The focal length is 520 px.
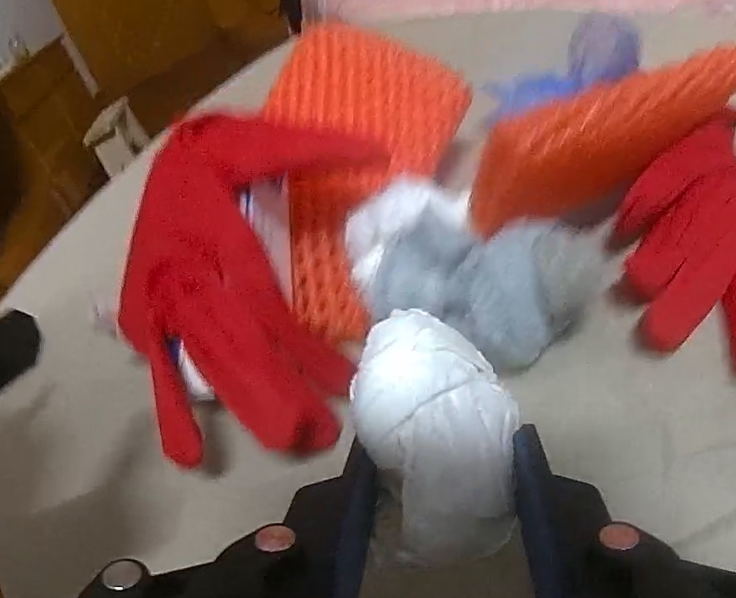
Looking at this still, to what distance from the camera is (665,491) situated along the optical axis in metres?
0.125

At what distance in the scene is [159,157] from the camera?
204mm

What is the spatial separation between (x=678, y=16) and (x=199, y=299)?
0.431 m

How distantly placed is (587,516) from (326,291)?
0.461 feet

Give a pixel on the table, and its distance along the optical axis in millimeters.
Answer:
(699, 406), 137 millimeters

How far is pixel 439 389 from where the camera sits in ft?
0.344

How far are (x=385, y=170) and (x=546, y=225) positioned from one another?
79 millimetres

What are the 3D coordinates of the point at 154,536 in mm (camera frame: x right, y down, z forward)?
(-88, 92, 179)

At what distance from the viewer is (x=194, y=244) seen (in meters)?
0.182

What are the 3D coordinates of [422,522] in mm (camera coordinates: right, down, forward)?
(10, 47, 102)

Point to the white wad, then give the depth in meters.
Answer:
(437, 440), 0.101 meters

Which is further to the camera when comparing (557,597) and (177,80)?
(177,80)

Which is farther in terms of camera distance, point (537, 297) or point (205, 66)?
point (205, 66)

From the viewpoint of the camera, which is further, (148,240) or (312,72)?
(312,72)

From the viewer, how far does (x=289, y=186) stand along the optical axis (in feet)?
0.650

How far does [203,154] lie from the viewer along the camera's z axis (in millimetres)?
189

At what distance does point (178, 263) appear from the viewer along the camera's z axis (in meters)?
0.183

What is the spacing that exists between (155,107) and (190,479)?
9.988 ft

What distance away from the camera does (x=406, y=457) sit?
102 mm
